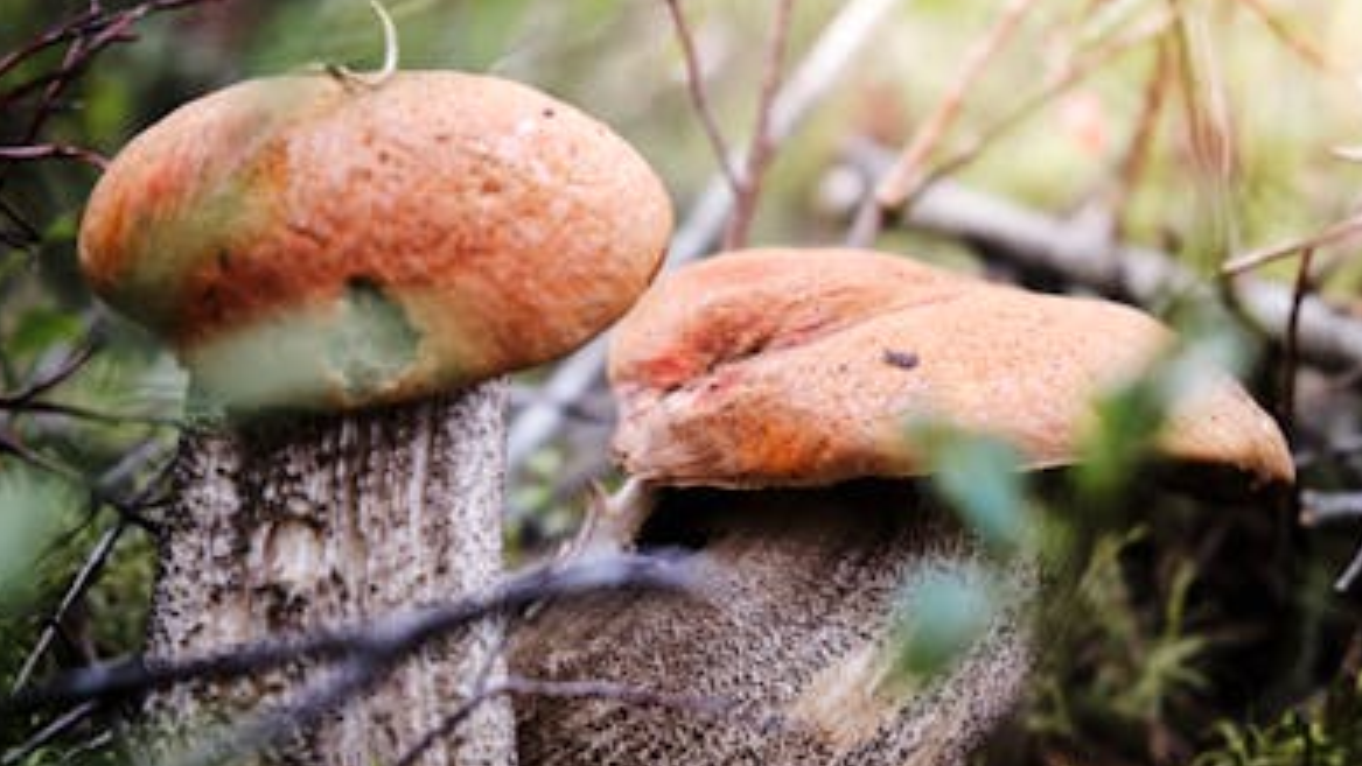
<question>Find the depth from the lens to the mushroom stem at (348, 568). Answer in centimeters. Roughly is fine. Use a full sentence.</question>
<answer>The camera is separated from the mushroom stem at (348, 568) by 22 centimeters.</answer>
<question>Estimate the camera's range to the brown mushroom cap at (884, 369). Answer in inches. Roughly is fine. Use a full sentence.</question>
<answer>Relative to the camera, the brown mushroom cap at (884, 369) sits at a depth of 9 inches.</answer>
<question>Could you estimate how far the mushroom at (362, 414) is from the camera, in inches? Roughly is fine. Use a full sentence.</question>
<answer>The distance from the camera to the mushroom at (362, 414) is 9 inches.</answer>
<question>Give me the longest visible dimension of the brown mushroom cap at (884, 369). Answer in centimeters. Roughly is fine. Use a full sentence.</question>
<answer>The actual length of the brown mushroom cap at (884, 369) is close to 10 centimeters.</answer>
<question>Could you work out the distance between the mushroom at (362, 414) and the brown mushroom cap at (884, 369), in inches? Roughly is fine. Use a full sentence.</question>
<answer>The estimated distance from the brown mushroom cap at (884, 369) to the mushroom at (362, 414) is 3 inches.</answer>
